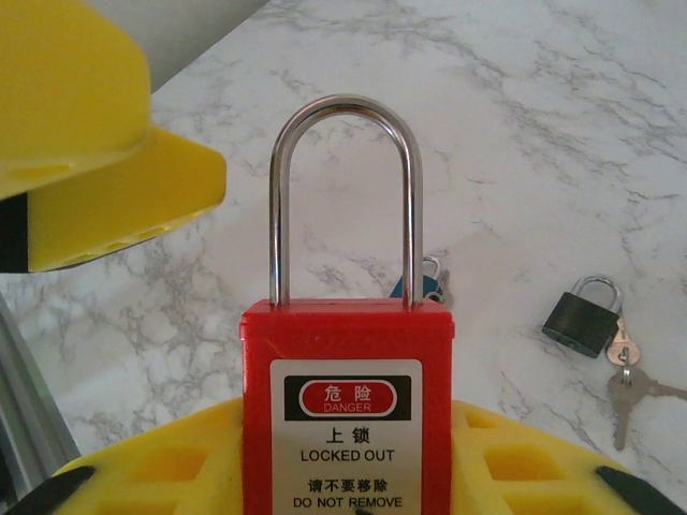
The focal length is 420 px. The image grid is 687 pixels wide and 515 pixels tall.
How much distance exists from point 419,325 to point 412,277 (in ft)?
0.037

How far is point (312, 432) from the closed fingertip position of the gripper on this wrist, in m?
0.022

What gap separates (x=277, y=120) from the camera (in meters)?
0.446

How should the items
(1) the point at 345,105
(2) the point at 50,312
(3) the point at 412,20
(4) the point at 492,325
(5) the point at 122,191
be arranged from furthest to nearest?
(3) the point at 412,20 → (2) the point at 50,312 → (4) the point at 492,325 → (5) the point at 122,191 → (1) the point at 345,105

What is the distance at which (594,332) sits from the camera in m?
0.236

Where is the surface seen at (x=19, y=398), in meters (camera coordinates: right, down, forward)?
(-0.263, 0.112, 0.341)

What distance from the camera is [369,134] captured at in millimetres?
395

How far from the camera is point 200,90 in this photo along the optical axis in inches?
20.71

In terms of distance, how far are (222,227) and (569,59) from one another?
13.64 inches

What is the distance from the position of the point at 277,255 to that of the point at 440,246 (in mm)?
242

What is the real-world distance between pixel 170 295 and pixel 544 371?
288mm

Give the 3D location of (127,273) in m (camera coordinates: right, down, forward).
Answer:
(-0.198, 0.011, 0.385)

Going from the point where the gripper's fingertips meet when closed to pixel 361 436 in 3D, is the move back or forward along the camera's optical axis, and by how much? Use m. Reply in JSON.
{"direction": "back", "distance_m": 0.020}

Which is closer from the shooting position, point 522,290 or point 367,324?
point 367,324

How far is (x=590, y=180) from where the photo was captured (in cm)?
30.3

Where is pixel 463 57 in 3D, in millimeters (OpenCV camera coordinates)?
(120, -203, 418)

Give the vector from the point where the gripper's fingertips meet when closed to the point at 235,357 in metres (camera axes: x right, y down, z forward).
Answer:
(-0.078, 0.034, 0.212)

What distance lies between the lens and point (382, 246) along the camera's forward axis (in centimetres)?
32.2

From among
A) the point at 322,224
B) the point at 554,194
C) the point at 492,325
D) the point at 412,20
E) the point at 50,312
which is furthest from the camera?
the point at 412,20

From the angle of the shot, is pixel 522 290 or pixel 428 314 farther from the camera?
pixel 522 290

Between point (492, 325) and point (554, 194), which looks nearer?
point (492, 325)

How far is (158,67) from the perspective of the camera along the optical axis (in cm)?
60.6

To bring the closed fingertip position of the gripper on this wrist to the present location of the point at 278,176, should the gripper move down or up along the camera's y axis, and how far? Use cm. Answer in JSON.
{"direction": "up", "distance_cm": 5.3}

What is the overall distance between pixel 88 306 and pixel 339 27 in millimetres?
421

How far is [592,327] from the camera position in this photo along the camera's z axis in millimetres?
237

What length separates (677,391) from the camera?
22.0 centimetres

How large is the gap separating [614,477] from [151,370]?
32.2 cm
